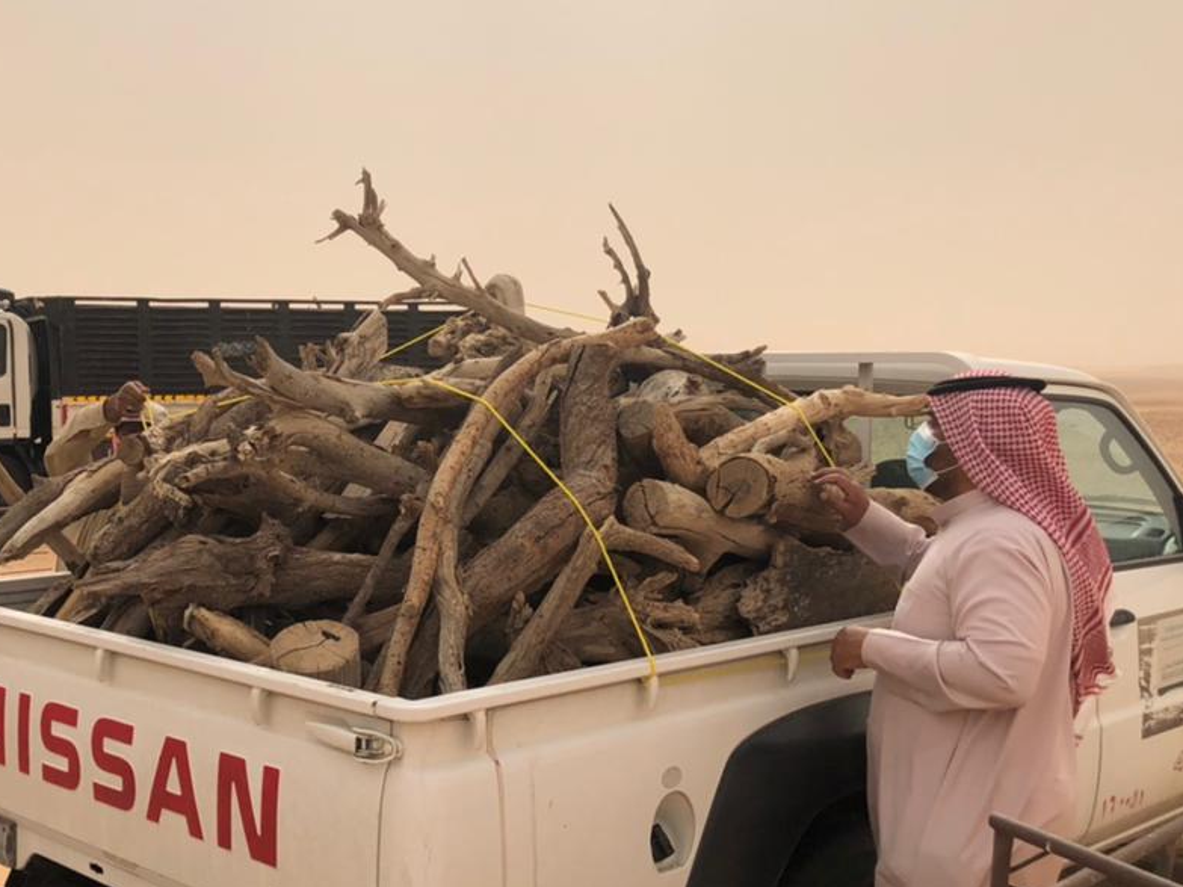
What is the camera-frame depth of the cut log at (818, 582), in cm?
349.4
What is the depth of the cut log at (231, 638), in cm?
319.5
